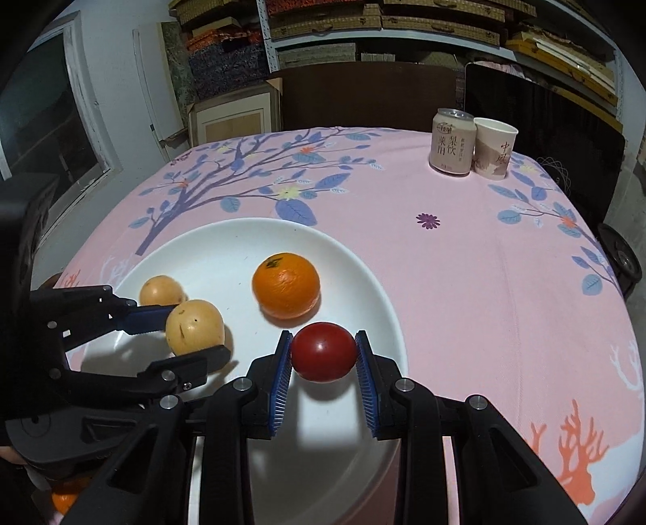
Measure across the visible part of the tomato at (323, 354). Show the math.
Real size ≈ 2.7 cm
Edges: (320, 322), (327, 382)
Size in the image = √((327 - 320)² + (382 - 322)²) = 60 px
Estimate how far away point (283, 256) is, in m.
0.161
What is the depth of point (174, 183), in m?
0.394
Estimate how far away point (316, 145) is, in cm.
39.9
